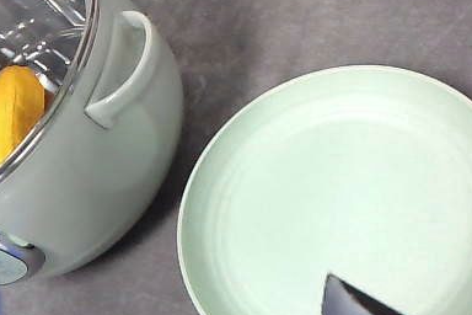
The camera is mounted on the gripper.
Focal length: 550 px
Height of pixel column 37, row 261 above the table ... 7 centimetres
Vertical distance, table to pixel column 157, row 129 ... 6 centimetres
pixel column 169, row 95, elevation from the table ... 6 centimetres
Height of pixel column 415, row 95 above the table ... 2 centimetres
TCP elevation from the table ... 22 centimetres
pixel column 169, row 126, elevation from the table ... 4 centimetres
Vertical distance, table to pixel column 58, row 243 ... 7 centimetres
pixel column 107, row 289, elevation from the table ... 0 centimetres
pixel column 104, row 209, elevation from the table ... 6 centimetres
